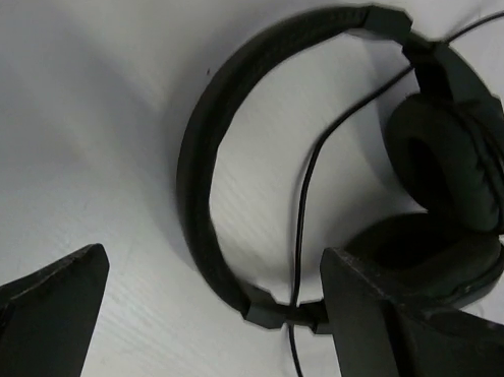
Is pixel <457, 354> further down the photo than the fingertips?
yes

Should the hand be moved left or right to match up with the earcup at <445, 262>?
right

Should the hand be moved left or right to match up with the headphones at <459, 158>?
right

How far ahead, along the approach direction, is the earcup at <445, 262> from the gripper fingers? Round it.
3 centimetres

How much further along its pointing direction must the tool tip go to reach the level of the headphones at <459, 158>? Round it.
6 centimetres

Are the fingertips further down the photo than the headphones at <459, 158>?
yes

